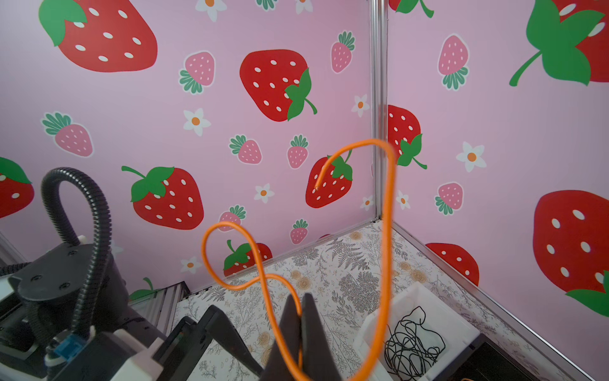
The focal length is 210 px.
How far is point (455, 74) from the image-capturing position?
0.45 m

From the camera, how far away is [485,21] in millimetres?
372

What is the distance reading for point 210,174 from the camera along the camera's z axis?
0.59 m

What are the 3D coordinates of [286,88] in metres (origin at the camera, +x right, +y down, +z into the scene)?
(-0.039, -0.244, 0.576)

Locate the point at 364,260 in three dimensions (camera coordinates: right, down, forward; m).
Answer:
(0.188, 0.210, 0.633)

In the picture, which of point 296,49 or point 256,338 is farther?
point 296,49

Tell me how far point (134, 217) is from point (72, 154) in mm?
185

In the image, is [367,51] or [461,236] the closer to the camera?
[461,236]

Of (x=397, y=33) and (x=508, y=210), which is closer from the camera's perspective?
(x=508, y=210)

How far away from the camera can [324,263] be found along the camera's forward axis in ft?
2.13

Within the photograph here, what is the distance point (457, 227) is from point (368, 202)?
12.20 inches

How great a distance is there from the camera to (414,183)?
2.085ft

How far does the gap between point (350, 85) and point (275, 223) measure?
46.5cm

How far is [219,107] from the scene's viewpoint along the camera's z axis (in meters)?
0.54

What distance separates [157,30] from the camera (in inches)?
17.87

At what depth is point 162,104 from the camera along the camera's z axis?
502 mm

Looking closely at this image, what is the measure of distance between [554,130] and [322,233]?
61.2cm

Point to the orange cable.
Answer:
[387, 231]
